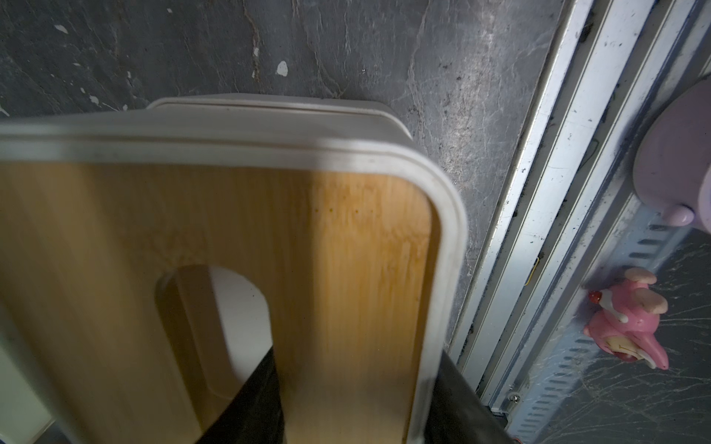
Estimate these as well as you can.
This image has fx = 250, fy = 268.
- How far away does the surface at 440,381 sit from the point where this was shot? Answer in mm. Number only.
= 70
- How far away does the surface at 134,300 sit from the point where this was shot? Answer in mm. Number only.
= 74
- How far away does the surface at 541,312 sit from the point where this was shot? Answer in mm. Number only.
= 211
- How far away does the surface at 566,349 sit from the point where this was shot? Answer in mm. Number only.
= 226
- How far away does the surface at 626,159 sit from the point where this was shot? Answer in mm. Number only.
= 155
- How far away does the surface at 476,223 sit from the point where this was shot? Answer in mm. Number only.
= 184
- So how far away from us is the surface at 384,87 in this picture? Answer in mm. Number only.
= 151
